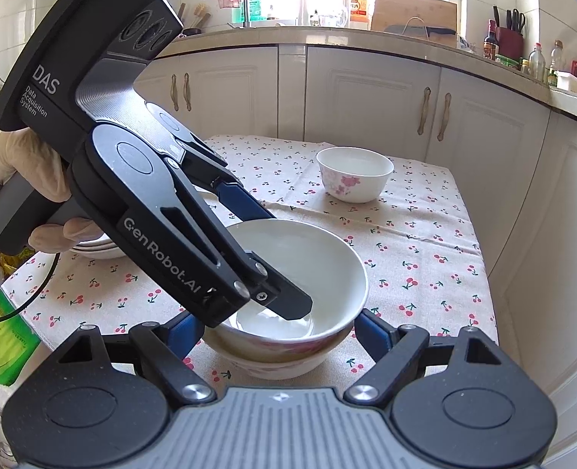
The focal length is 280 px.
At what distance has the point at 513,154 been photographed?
62.8 centimetres

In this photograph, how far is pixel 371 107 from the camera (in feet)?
2.408

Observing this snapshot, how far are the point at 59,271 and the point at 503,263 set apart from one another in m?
1.156

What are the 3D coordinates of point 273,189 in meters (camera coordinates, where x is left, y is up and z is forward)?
(0.023, 0.068, 0.425)

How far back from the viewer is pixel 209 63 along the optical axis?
0.794 meters

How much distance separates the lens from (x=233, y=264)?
11.0 centimetres

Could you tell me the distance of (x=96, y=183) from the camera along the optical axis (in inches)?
2.87

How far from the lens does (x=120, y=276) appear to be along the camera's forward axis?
0.263 meters

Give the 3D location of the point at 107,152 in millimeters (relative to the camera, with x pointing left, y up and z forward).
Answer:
(57, 27, 74)

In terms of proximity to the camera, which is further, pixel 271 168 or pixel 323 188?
pixel 271 168

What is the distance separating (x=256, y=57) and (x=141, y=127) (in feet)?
2.628

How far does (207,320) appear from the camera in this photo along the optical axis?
9.2cm

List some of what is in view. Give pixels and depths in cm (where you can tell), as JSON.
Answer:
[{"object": "cherry-print cloth", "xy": [424, 250], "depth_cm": 30.5}, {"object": "green package", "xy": [4, 341]}]

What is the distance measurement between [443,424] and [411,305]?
0.702 feet

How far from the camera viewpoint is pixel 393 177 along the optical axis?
1.560 ft

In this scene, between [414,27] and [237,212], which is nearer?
[237,212]

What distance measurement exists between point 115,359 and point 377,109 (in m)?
0.827

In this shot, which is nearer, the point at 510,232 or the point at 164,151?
the point at 164,151
